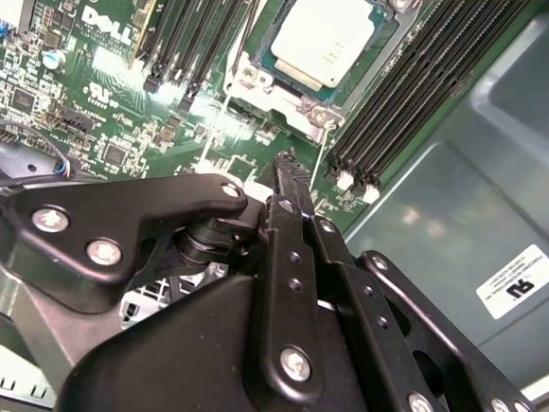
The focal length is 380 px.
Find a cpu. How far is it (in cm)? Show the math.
Pixel: (330, 34)
Edges: (288, 12), (358, 55)
Apparent size = sqrt((358 - 288)**2 + (55 - 12)**2) = 82 px
Real size ~ 4.2 cm
Depth = focal length * real size / apparent size = 380 * 4.2 / 82 = 19.5 cm
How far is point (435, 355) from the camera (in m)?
0.098
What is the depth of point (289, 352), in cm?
6.5
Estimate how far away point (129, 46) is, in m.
0.200
